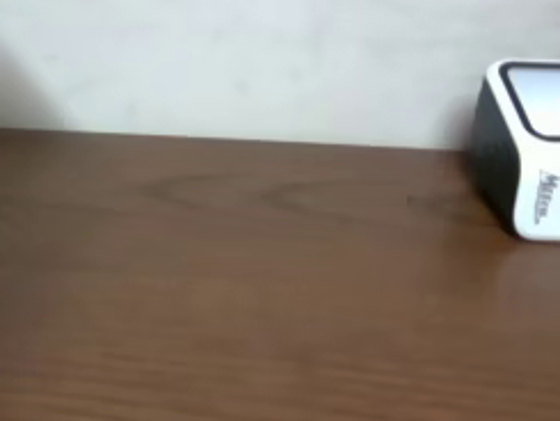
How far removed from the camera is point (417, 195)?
56.0cm

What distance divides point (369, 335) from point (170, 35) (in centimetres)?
29.3

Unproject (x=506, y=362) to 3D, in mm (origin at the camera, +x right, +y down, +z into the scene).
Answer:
(117, 80, 399)

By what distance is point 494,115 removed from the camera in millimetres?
531

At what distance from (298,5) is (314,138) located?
0.108 metres

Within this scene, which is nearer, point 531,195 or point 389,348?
point 389,348

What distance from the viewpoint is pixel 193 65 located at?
58.8 cm

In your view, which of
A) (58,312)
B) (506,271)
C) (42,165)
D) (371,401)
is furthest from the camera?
(42,165)

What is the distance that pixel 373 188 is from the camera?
565 millimetres

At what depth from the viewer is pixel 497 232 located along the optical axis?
0.521 meters

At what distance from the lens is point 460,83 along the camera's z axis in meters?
0.611

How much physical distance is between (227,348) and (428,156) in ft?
0.997

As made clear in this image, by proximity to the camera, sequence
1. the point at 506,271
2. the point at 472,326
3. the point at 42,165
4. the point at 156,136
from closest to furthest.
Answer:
the point at 472,326 → the point at 506,271 → the point at 42,165 → the point at 156,136

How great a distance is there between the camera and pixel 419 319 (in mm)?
426

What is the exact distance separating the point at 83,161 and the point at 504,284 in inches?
12.36

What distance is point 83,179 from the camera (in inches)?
21.13

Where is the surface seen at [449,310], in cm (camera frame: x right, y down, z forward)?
(9.5, 5.8, 43.6)

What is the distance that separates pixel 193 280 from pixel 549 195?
235mm

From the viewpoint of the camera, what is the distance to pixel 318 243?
1.599 ft

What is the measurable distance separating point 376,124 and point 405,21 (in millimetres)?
84

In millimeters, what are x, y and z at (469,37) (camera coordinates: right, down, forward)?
(142, -130, 594)

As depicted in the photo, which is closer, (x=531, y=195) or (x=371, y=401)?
(x=371, y=401)

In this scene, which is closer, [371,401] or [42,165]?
[371,401]
